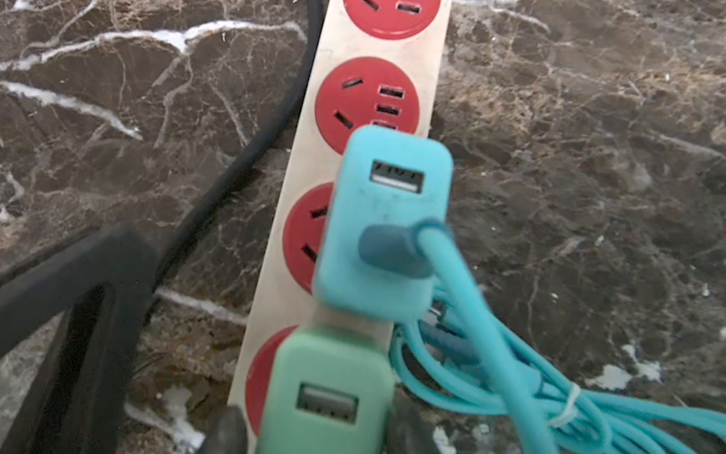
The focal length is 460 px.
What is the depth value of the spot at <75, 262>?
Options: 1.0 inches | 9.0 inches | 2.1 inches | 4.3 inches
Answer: 4.3 inches
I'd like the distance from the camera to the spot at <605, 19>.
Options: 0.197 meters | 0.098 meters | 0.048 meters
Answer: 0.197 meters
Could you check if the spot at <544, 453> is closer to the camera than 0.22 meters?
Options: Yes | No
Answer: Yes
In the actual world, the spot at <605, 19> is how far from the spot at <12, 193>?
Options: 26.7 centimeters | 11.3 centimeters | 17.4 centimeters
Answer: 26.7 centimeters
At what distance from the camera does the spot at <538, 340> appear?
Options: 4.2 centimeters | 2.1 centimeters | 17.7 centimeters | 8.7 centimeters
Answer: 17.7 centimeters
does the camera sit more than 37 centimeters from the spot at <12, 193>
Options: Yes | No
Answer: No
